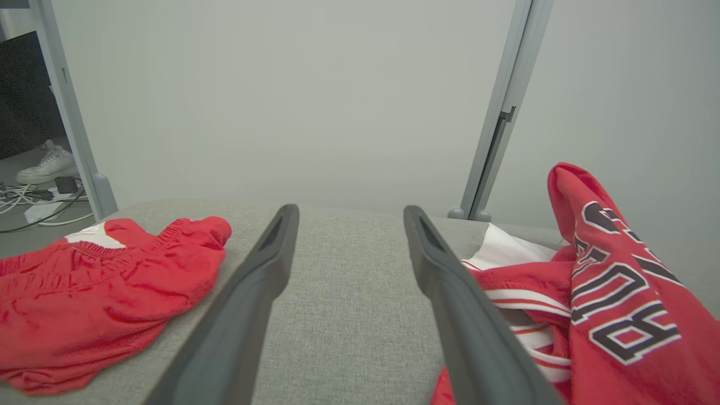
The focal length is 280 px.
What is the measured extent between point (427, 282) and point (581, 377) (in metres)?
0.167

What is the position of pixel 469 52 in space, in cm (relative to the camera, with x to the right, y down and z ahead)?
(22.9, -29.9, 55.2)

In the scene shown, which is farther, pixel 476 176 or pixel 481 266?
pixel 476 176

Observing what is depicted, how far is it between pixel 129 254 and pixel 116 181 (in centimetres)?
72.0

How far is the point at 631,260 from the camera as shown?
0.191 meters

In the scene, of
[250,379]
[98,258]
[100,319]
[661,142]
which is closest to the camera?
[250,379]

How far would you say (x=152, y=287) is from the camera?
0.678 feet

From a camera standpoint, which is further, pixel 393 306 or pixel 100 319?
pixel 393 306

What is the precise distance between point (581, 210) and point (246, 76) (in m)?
0.640

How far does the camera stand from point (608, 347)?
0.170 metres

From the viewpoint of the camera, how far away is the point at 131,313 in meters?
0.183

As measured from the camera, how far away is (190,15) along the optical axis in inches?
21.84

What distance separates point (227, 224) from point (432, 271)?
24.6 centimetres

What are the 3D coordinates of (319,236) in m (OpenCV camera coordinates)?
(-0.048, 0.048, 0.342)

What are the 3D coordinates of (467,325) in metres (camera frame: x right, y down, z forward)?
(0.025, 0.030, 0.064)

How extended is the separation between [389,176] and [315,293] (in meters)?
0.466

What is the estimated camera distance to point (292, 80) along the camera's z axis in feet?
1.969

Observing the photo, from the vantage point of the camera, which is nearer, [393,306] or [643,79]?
[393,306]

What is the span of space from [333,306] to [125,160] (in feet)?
2.591

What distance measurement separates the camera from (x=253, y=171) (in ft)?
2.303

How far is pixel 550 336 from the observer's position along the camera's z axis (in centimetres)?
21.2

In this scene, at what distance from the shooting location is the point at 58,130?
115.6cm

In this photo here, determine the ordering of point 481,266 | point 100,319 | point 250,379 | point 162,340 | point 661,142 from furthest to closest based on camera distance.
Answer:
point 661,142 → point 481,266 → point 162,340 → point 100,319 → point 250,379
